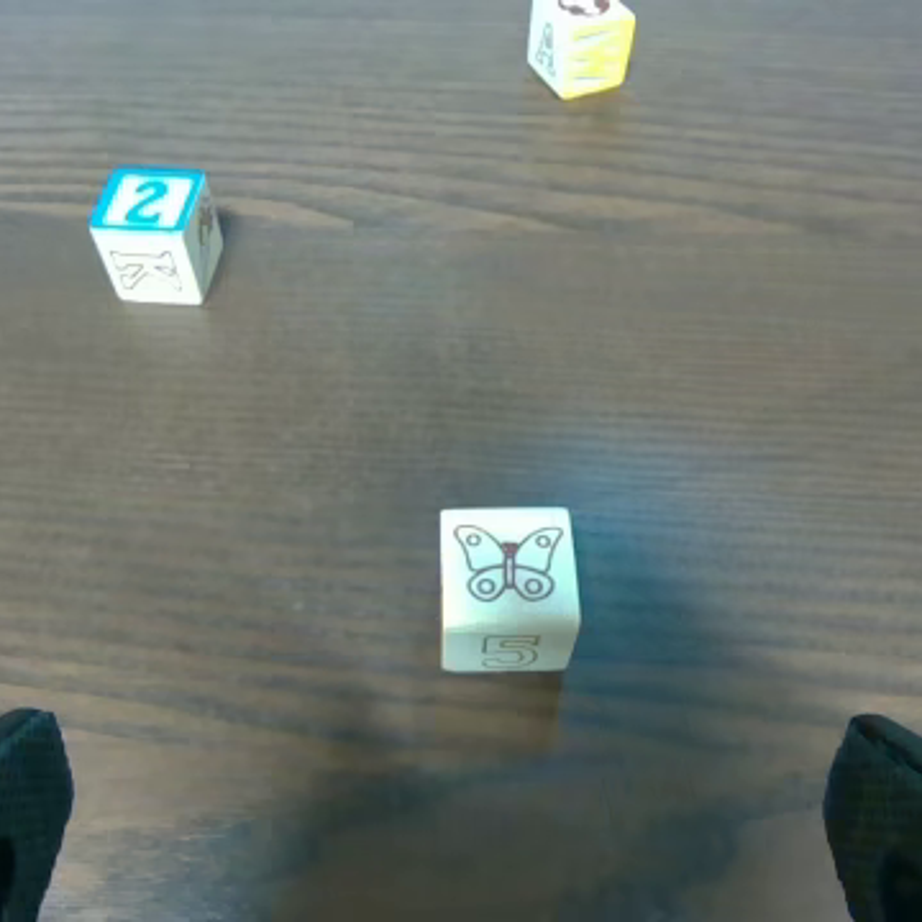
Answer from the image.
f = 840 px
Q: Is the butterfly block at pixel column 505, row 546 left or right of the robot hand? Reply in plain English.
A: My answer: right.
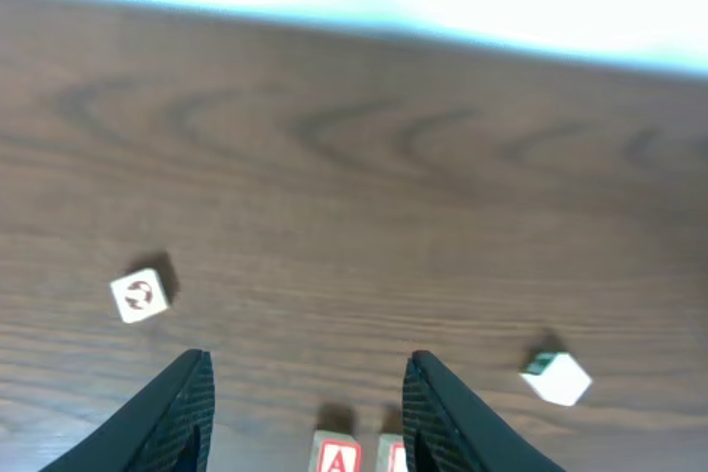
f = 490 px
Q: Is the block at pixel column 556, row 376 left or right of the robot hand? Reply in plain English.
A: My answer: right.
